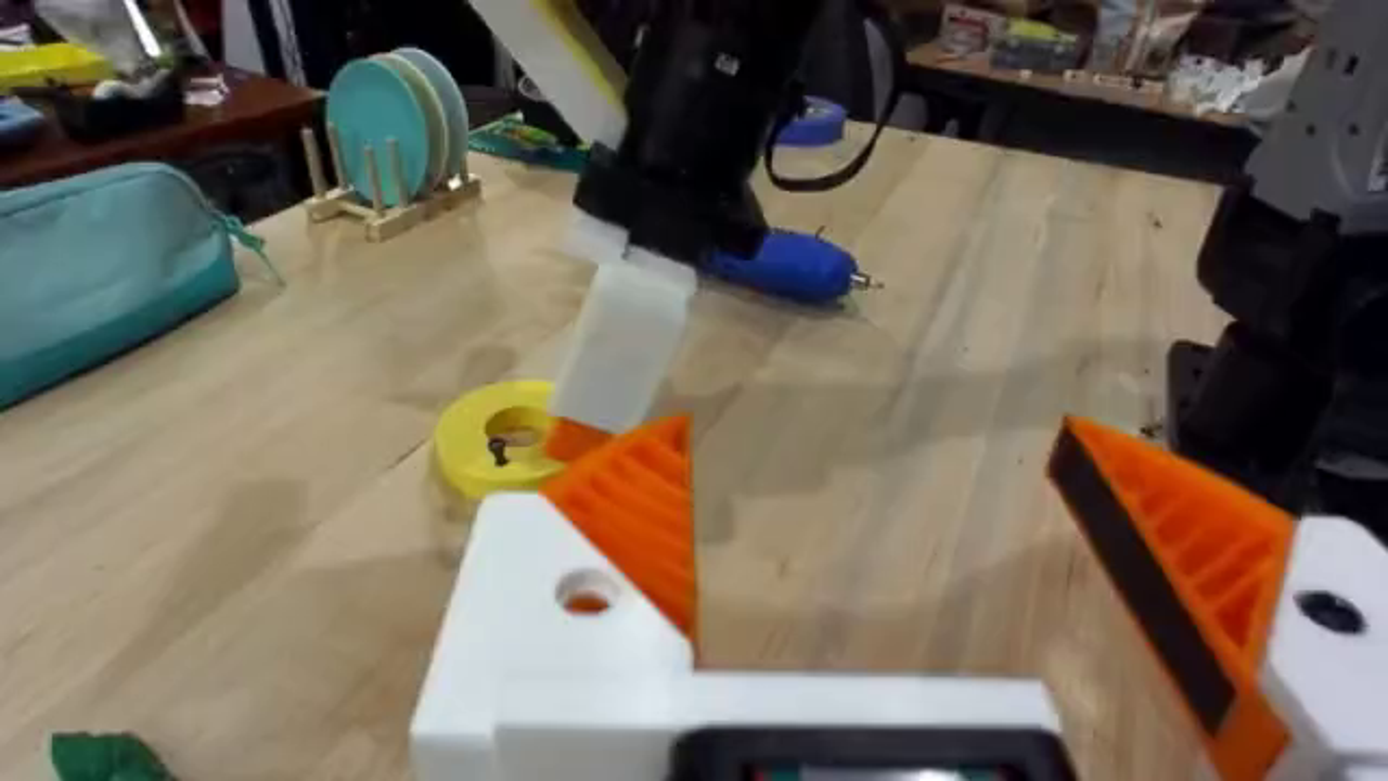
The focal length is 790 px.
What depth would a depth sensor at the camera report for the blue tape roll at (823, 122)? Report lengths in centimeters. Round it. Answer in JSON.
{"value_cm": 86}
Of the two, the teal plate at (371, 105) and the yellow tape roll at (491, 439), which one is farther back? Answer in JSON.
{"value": "teal plate"}
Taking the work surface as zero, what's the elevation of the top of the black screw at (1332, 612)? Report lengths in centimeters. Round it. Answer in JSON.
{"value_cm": 17}
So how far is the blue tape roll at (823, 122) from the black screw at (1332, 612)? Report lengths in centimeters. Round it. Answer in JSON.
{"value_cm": 79}
